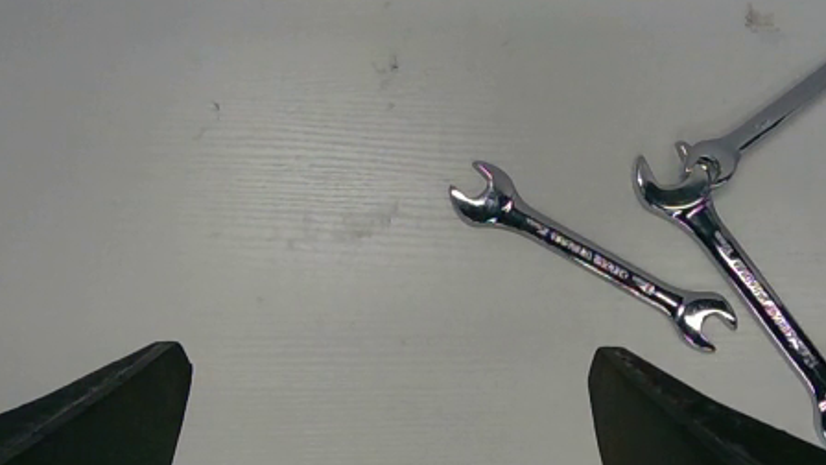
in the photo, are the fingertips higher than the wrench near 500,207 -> No.
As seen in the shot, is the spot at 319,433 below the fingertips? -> Yes.
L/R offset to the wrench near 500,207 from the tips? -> Estimate: 49 millimetres to the right.
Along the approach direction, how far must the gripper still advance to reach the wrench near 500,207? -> About 178 millimetres.
